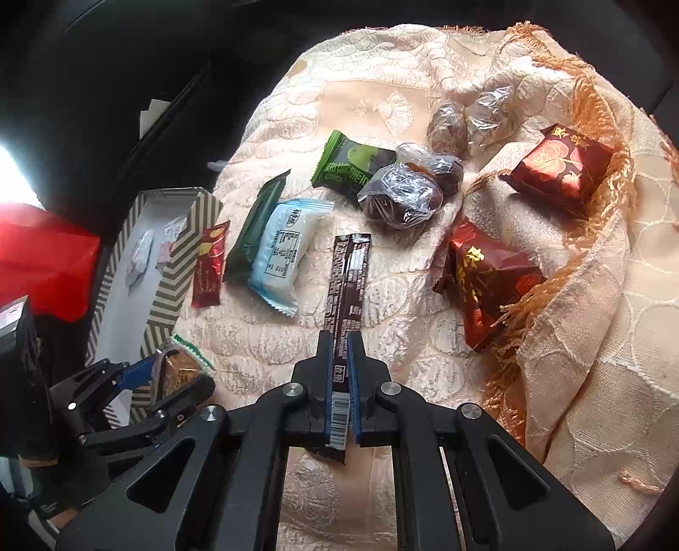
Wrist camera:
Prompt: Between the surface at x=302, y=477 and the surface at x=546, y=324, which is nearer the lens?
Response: surface at x=546, y=324

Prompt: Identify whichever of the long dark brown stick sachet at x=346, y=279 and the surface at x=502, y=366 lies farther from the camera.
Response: long dark brown stick sachet at x=346, y=279

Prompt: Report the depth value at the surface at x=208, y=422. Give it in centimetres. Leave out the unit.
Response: 6.1

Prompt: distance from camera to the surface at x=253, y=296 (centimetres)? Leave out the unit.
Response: 19.3

